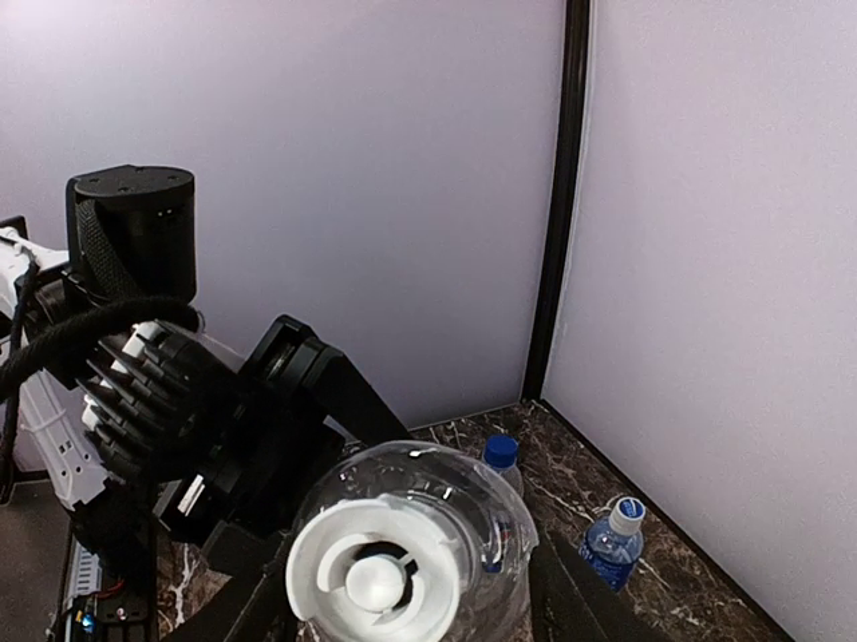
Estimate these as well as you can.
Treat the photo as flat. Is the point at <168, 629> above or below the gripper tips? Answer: below
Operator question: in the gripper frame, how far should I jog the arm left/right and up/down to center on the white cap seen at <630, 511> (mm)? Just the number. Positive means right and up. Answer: [194, -226]
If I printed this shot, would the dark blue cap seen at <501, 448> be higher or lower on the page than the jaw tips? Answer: higher
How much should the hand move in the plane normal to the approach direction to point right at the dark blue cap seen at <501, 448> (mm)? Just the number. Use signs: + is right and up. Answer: [77, -194]
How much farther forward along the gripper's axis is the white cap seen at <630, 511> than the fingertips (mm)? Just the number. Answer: 193
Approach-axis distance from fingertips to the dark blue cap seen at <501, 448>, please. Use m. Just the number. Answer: 0.257
